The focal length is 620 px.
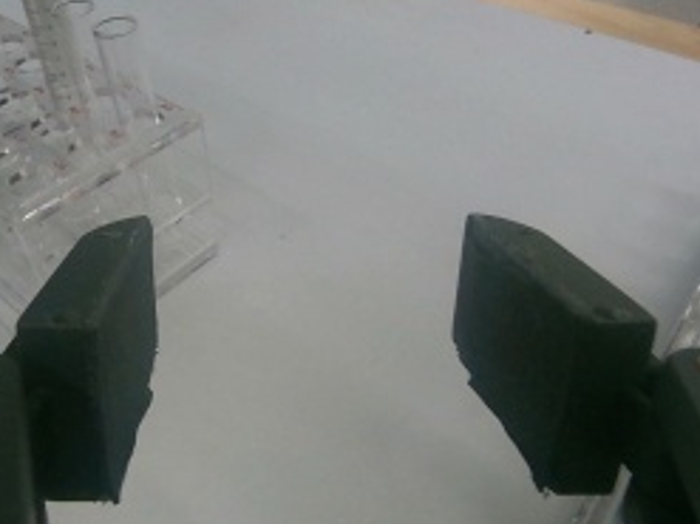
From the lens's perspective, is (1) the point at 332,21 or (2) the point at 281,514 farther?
(1) the point at 332,21

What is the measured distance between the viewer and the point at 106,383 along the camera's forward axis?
72 mm

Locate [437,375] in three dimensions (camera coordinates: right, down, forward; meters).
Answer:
(0.032, 0.043, 0.238)

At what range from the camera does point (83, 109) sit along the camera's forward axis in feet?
0.737

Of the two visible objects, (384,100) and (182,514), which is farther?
(384,100)

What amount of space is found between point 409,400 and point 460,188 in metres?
0.128

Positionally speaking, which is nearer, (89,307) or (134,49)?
(89,307)

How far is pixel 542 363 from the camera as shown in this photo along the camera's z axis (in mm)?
85

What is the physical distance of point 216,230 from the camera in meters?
0.283

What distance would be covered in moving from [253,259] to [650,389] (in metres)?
0.209

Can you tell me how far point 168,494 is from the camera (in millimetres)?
195

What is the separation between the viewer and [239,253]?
0.898 ft

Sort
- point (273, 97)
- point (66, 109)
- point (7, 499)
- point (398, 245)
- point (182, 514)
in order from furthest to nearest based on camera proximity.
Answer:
point (273, 97) > point (398, 245) > point (66, 109) > point (182, 514) > point (7, 499)

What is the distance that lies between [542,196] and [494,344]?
235 mm

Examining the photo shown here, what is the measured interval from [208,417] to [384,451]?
0.063 metres

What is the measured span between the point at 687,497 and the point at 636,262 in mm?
235

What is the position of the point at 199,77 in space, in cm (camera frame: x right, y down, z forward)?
(-9.4, -11.5, 37.7)

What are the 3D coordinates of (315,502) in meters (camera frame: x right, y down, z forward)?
(-0.011, 0.078, 0.199)

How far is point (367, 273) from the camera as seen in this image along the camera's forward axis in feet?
0.891

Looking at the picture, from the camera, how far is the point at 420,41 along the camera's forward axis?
423 mm

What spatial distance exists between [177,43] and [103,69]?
0.220 meters

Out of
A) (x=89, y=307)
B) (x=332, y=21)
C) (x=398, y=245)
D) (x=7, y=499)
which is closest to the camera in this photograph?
(x=7, y=499)

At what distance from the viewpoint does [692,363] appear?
7.5cm
